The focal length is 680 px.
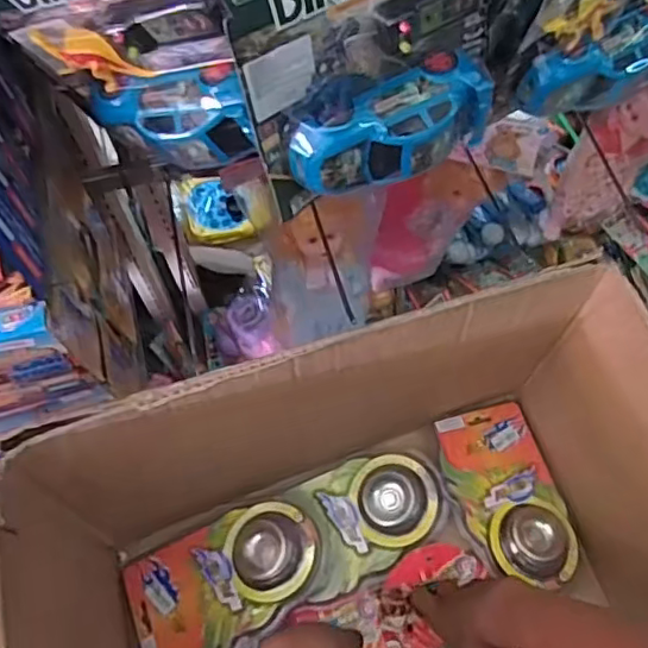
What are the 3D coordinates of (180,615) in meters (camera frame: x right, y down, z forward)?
(-0.133, 0.269, 0.656)

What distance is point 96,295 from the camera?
79.5 centimetres

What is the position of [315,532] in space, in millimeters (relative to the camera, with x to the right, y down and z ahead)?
(-7, 198, 667)

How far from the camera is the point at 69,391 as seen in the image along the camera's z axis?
0.732 m

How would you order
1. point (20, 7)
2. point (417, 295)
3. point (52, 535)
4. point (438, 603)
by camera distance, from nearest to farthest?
point (20, 7) < point (52, 535) < point (438, 603) < point (417, 295)

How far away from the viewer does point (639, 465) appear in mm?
549

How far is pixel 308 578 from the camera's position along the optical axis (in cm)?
65.0

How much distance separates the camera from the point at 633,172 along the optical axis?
3.405 feet

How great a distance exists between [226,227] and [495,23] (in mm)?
1028

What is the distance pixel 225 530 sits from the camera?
68.3cm

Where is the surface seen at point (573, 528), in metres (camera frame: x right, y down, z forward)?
(0.258, 0.210, 0.707)

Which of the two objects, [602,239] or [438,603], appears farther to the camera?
[602,239]

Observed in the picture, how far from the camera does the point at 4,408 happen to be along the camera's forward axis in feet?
2.372

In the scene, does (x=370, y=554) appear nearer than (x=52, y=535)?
No

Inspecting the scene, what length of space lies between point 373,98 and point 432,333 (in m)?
0.178

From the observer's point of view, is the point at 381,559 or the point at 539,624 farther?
the point at 381,559

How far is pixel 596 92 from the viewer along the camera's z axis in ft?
1.854

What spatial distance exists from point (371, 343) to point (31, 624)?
0.919 feet

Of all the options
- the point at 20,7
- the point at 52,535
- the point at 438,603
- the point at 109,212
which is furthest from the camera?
the point at 109,212

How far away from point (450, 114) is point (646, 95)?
23.16 inches

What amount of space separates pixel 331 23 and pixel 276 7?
4.3 cm

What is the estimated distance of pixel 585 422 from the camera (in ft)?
1.997

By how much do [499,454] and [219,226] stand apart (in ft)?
3.062
